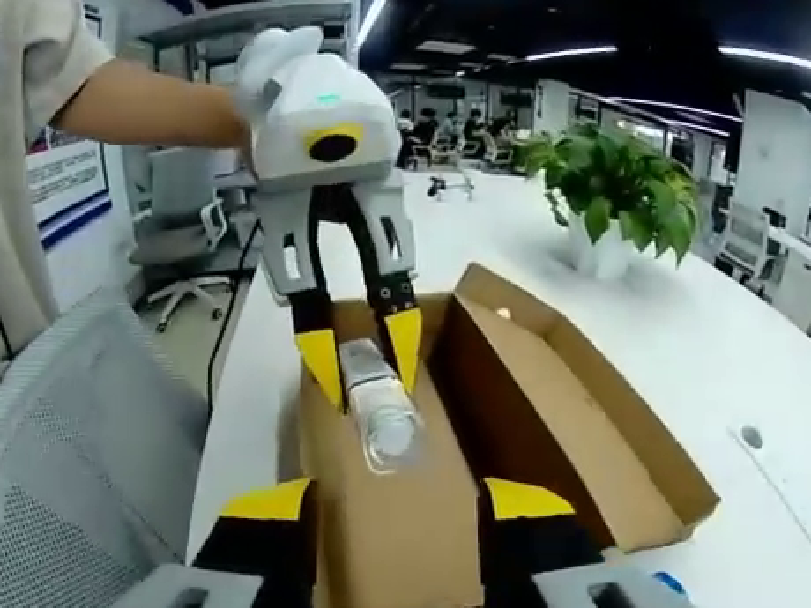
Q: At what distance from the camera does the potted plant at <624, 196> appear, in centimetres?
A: 52.0 cm.
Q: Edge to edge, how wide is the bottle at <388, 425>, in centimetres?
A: 2.6 cm.
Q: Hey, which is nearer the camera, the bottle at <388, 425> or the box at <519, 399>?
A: The bottle.
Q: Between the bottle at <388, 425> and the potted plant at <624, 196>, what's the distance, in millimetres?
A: 597 mm.
